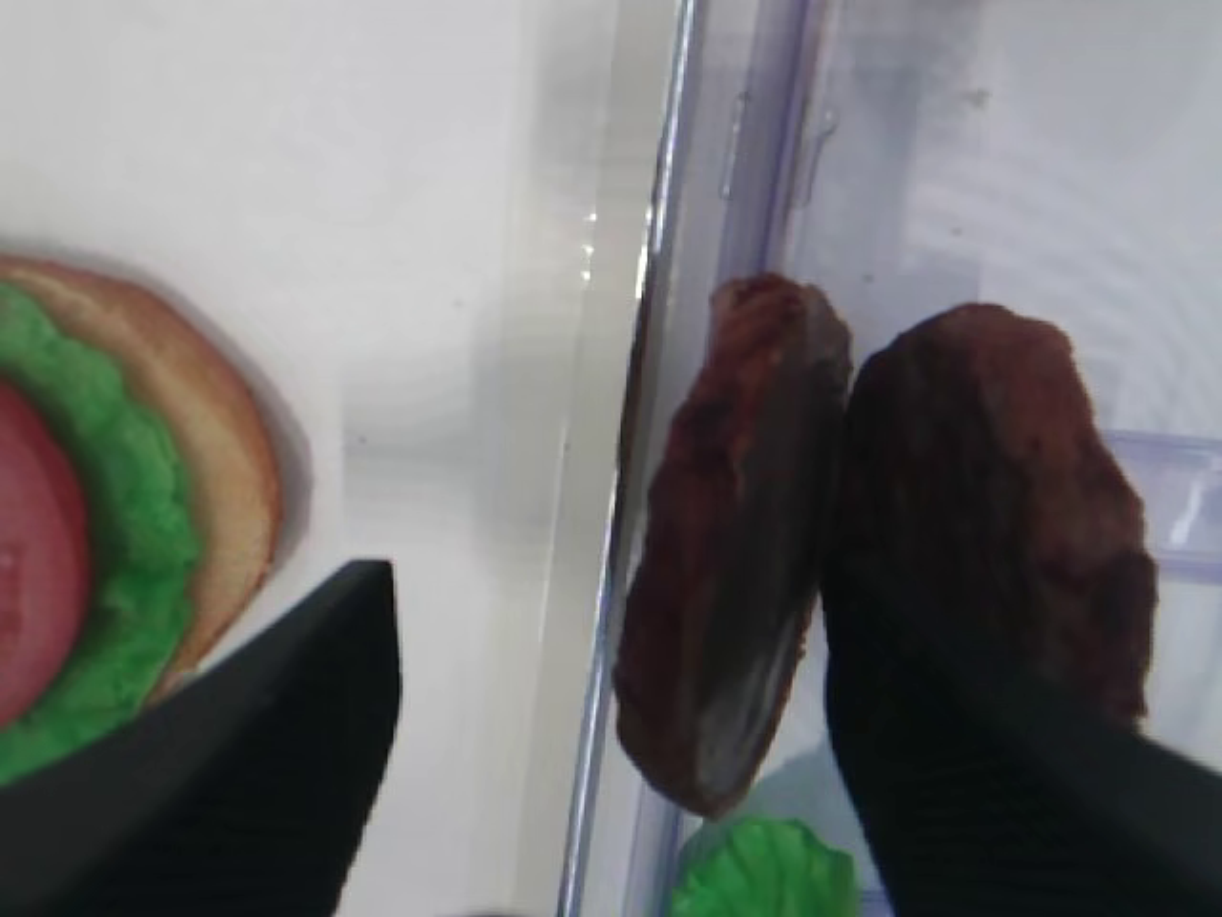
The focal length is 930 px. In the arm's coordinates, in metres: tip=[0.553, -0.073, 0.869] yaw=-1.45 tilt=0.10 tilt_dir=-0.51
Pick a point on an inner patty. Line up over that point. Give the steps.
Inner patty: at (737, 648)
Going straight down, the gripper lands at: (611, 609)
Gap right in the picture ≈ 0.017 m
Gap up in the picture ≈ -0.006 m
Picture right, in the arm's axes = (cos(yaw), sin(yaw)) = (cos(-1.45), sin(-1.45)) = (0.121, -0.993)
Picture up, in the arm's axes = (-sin(yaw), cos(yaw)) = (0.993, 0.121)
Move = gap right * picture right + gap up * picture up = 0.017 * (0.121, -0.993) + (-0.006) * (0.993, 0.121) = (-0.004, -0.018) m
Goal = tip + move = (0.553, -0.073) + (-0.004, -0.018) = (0.549, -0.091) m
Length of the move = sqrt((-0.004)^2 + (-0.018)^2) = 0.018 m
Lined up to begin with (within 0.02 m)? 0.018 < 0.02, so yes
